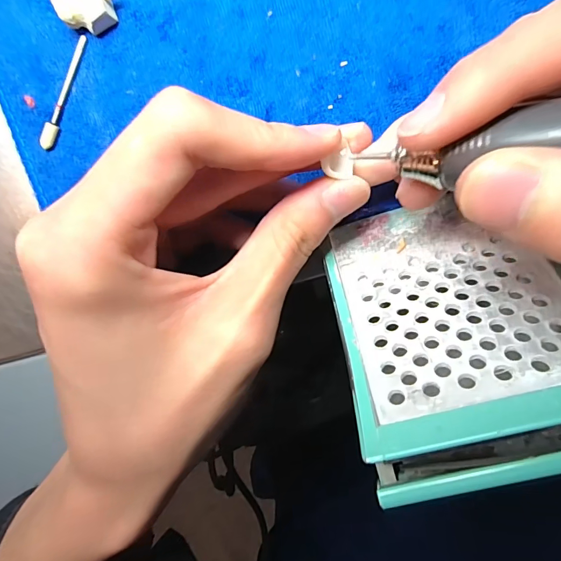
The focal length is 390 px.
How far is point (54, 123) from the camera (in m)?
0.161
